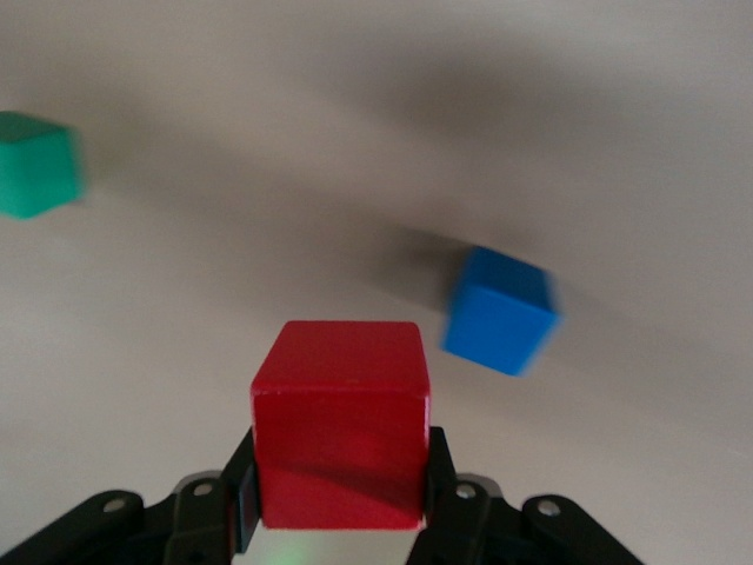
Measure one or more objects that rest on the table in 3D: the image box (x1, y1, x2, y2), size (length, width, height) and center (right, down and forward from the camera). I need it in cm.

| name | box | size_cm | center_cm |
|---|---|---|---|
| blue cube | [444, 247, 560, 375] | [5.4, 5.0, 4.8] | [6.9, 1.3, 26.8] |

